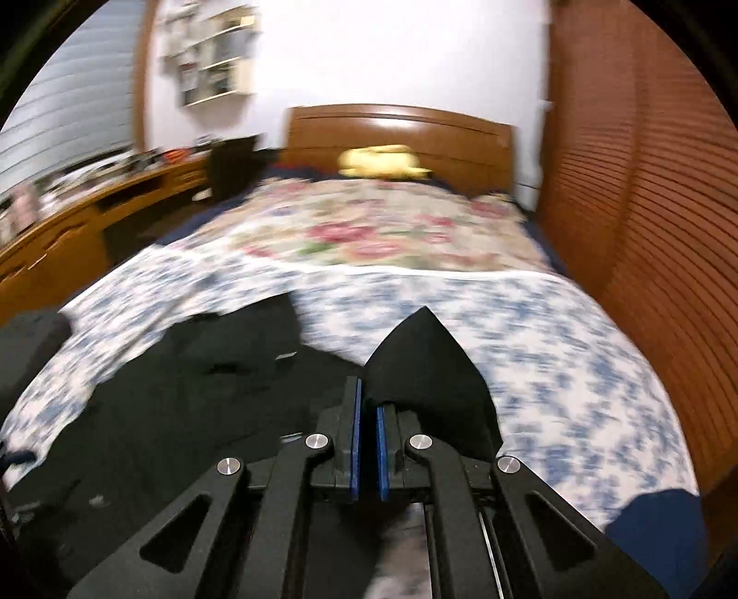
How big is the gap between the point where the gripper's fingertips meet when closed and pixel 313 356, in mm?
264

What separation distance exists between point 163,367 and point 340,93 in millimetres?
1725

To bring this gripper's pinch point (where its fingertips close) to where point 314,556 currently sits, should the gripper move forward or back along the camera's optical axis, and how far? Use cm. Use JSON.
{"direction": "forward", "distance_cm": 5.6}

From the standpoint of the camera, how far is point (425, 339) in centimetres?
13.7

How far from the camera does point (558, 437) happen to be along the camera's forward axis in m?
0.265

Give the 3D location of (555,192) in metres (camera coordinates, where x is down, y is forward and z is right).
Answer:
(-0.540, 0.956, 0.799)

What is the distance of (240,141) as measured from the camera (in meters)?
1.141

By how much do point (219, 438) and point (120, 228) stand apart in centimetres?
143.1

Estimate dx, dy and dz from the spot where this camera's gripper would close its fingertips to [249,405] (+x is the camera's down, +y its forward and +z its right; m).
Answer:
(0.063, 0.185, -0.136)

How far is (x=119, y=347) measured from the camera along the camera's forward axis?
374 mm

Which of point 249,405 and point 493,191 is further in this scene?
point 493,191

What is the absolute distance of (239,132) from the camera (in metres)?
1.572

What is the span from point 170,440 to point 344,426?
11.23 inches

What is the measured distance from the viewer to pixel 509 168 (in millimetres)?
1275

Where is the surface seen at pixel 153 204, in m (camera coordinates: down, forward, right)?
(-0.626, 1.188, -1.140)

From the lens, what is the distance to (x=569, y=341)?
37.9 centimetres

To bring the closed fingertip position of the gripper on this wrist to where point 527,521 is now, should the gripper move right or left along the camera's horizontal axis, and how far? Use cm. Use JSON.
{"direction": "right", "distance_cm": 3.6}

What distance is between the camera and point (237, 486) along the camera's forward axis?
0.197ft

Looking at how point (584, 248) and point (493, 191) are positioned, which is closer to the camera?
point (584, 248)

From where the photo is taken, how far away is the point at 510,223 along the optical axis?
103.8 cm

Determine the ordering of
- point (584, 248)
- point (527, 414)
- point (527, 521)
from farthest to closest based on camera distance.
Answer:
point (584, 248) → point (527, 414) → point (527, 521)

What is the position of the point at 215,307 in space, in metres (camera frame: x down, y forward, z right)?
(-0.024, 0.490, -0.275)

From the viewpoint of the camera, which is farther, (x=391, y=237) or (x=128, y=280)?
(x=391, y=237)

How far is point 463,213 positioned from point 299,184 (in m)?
0.813

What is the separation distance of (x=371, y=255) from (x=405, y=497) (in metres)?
0.671

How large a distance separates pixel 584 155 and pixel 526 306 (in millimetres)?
798

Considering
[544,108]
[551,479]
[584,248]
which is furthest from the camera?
[544,108]
